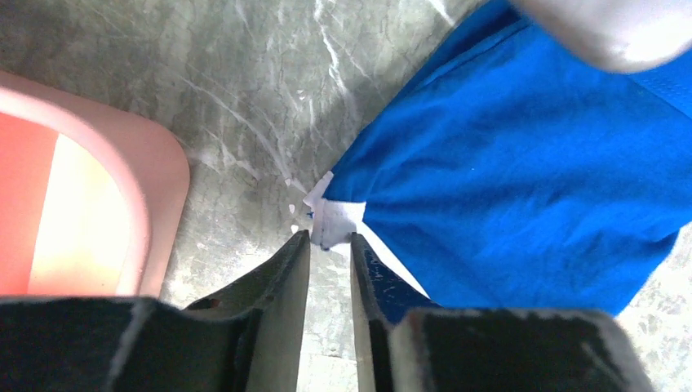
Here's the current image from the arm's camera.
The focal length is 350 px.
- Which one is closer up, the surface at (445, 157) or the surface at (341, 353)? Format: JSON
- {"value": "surface at (445, 157)"}
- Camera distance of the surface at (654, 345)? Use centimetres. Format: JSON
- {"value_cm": 24.4}
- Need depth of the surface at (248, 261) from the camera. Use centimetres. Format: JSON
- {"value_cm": 17.8}
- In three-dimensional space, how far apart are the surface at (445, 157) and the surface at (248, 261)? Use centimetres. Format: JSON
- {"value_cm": 11.0}
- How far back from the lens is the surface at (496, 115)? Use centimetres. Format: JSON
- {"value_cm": 17.0}
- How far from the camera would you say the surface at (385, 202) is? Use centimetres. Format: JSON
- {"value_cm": 17.0}
